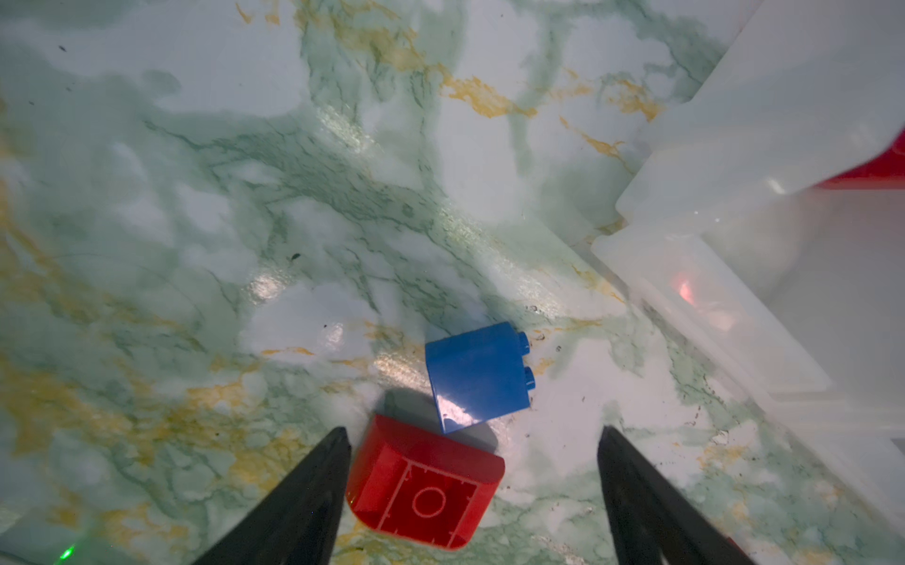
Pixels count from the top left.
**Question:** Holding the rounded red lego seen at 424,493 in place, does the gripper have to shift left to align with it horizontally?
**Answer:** Yes

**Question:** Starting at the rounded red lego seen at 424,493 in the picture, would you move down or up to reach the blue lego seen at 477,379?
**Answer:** Up

